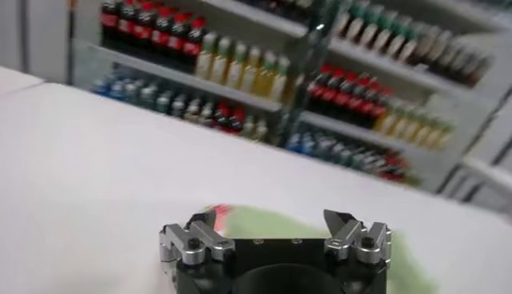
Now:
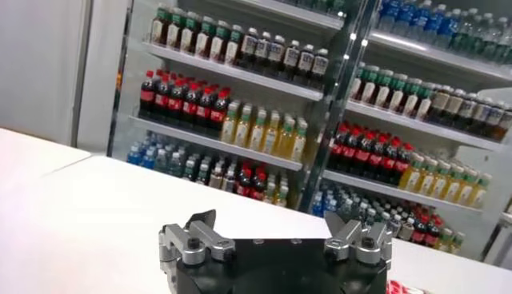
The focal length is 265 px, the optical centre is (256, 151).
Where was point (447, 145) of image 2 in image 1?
[422, 91]
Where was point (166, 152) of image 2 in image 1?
[135, 88]
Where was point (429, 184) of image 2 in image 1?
[400, 128]
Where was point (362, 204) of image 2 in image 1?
[338, 146]
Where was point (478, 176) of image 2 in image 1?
[446, 123]
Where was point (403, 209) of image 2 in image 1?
[375, 151]
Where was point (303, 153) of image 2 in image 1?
[282, 94]
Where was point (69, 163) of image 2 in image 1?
[17, 91]
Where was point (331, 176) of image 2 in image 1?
[309, 119]
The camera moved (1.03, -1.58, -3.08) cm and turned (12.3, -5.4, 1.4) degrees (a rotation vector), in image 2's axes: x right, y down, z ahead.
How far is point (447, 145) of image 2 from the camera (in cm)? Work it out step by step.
In image 1: (422, 91)
Lens distortion: small
With the camera's turn undone = (422, 91) rotated by (-12.3, 5.4, -1.4) degrees = (453, 142)
Shift in x = 453 - 447 = 6 px, too small to triangulate
Estimated depth ~ 165.2 cm
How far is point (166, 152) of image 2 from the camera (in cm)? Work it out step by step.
In image 1: (135, 88)
Lens distortion: small
With the camera's turn undone = (135, 88) rotated by (-12.3, 5.4, -1.4) degrees = (166, 150)
Shift in y = 150 - 152 = -2 px, too small to triangulate
Estimated depth ~ 135.4 cm
